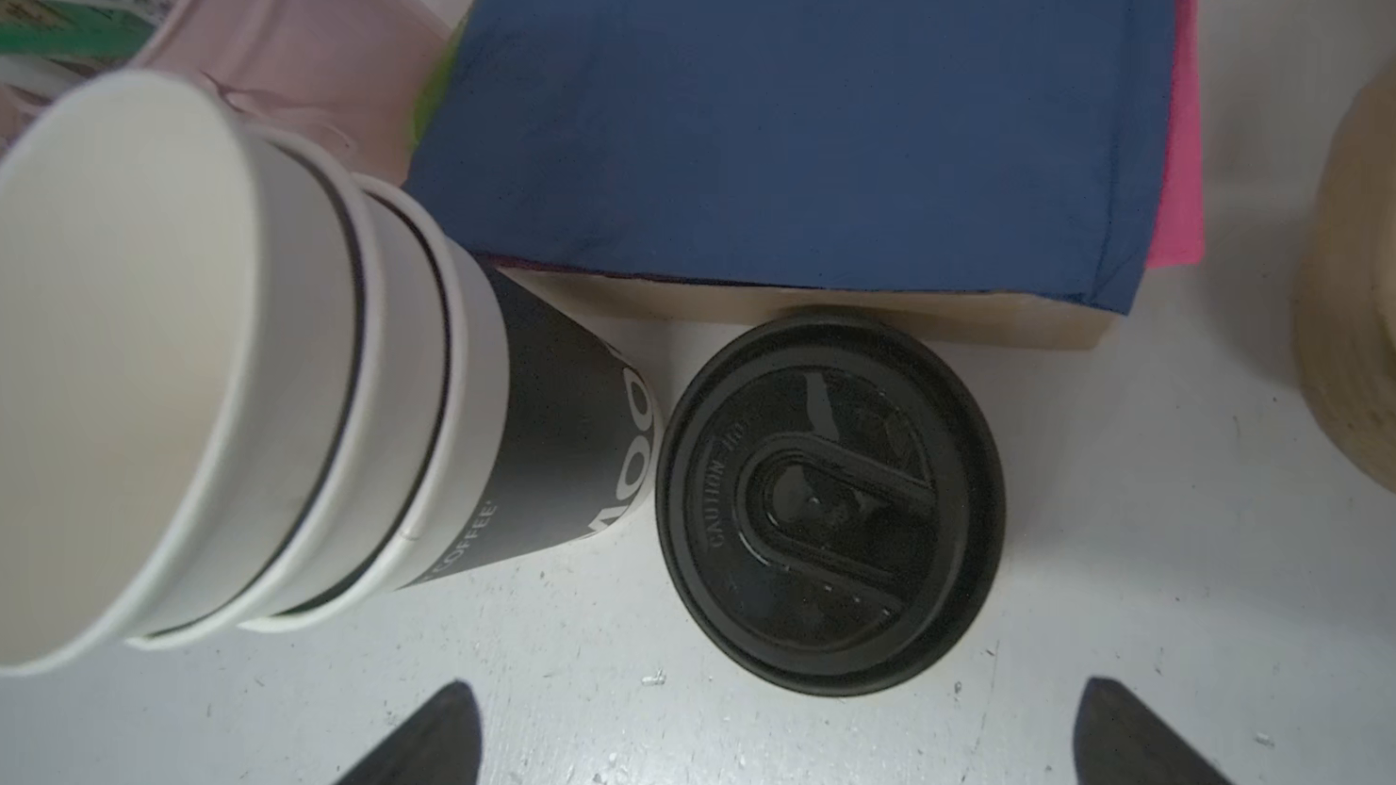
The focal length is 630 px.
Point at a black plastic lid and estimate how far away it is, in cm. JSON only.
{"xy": [831, 501], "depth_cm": 15.3}
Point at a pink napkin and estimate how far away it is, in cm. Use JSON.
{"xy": [1182, 162], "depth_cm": 13.2}
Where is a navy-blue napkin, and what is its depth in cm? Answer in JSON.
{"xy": [820, 17], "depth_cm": 16.6}
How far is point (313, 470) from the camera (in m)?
0.093
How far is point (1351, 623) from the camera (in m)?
0.153
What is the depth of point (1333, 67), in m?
0.179
